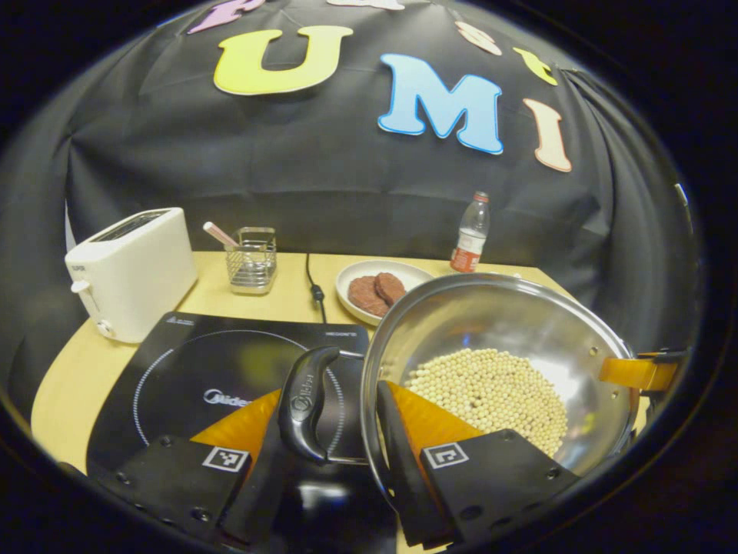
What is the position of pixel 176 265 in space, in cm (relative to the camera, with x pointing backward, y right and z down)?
(-33.3, -33.3, -2.4)

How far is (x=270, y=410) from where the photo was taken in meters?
0.099

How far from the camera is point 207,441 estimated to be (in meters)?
0.061

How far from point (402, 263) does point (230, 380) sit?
0.422 metres

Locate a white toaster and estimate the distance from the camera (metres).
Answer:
[131, 272], 0.213 metres

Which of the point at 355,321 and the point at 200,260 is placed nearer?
the point at 355,321

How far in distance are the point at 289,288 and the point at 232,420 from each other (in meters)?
0.378

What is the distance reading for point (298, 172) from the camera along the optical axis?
49.3 centimetres

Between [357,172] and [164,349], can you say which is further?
[357,172]

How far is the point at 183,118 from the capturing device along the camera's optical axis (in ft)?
1.078

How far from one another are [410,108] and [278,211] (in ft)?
1.444

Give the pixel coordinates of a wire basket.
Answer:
[252,261]

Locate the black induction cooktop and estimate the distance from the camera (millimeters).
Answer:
(208,369), 194 millimeters

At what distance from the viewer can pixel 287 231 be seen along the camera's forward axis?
55.8 centimetres

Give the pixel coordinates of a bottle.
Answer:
[471,235]

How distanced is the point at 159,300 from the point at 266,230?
252 millimetres

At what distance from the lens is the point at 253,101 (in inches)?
14.54

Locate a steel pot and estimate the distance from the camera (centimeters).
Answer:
[493, 315], 23.4 centimeters

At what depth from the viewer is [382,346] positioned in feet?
0.484

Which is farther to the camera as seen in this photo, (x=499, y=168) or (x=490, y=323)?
(x=499, y=168)

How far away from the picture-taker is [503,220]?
62.1 centimetres

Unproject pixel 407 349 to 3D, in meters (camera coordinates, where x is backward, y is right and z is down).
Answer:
(-0.197, 0.033, 0.069)
